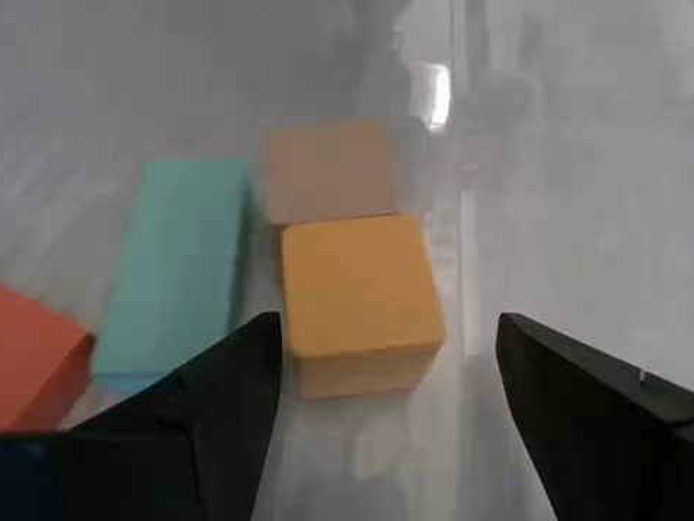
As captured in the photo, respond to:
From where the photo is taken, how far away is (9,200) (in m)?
0.14

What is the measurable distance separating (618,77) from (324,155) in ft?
0.44

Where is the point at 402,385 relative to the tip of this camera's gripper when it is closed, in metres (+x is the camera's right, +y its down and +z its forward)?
(0.005, 0.012, 0.002)

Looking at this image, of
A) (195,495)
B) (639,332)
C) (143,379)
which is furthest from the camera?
(639,332)

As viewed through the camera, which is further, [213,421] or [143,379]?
[143,379]

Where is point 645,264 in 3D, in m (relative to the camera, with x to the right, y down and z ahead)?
(0.087, 0.001, 0.137)

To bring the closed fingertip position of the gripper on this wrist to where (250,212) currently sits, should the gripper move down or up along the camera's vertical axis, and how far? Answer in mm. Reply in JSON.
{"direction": "up", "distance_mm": 32}

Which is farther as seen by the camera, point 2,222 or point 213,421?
point 2,222

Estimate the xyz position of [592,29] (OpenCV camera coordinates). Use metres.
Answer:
(0.101, -0.095, 0.192)

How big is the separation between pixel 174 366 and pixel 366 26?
15.3cm

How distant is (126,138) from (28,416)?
9.3cm

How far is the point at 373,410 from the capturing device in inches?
4.49

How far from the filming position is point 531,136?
0.528 feet

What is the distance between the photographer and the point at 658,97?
0.17 m

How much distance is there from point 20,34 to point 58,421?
6.23 inches

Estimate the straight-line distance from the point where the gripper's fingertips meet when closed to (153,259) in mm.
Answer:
59

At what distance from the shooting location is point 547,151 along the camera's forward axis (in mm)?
158

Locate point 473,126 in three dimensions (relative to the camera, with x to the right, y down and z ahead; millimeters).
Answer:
(44, -46, 162)

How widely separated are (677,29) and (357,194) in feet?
0.59

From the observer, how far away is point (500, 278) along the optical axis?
0.13m

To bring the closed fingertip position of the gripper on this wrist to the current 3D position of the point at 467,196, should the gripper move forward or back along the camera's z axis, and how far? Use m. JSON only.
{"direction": "forward", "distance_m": 0.038}

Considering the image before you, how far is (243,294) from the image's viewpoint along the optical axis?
125mm

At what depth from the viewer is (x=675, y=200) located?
0.491 feet

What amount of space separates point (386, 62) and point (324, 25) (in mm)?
33

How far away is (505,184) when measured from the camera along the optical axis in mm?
150

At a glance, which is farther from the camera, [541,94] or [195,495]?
[541,94]

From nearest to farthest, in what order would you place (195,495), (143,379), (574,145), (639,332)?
(195,495), (143,379), (639,332), (574,145)
